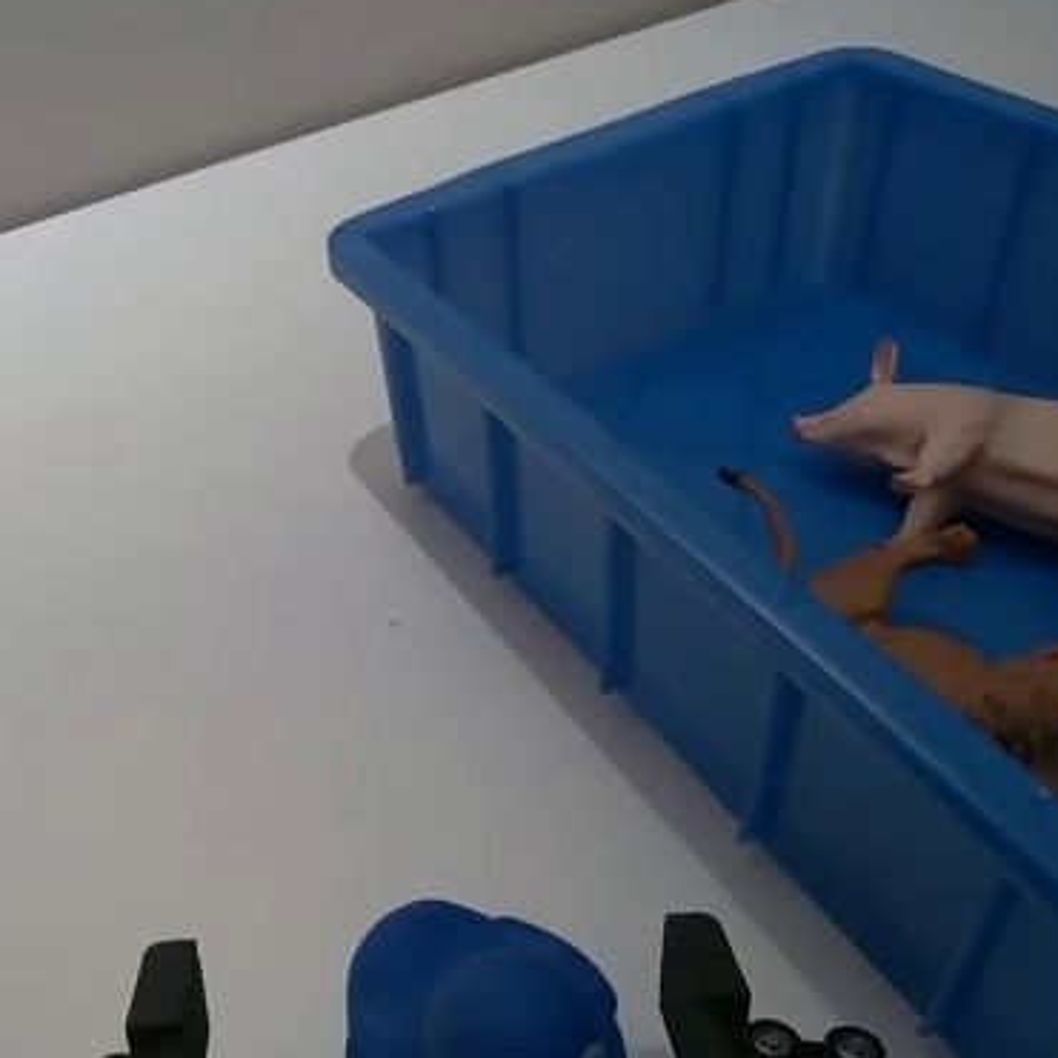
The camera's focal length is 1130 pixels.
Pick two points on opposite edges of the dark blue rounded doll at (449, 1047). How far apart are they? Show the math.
Physical size ~ 4.3 cm
Endpoints: (347, 1047), (624, 1047)
Size in pixels = 624 - 347 = 277 px
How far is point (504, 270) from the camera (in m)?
0.30
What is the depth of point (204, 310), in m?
0.40
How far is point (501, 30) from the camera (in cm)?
53.2
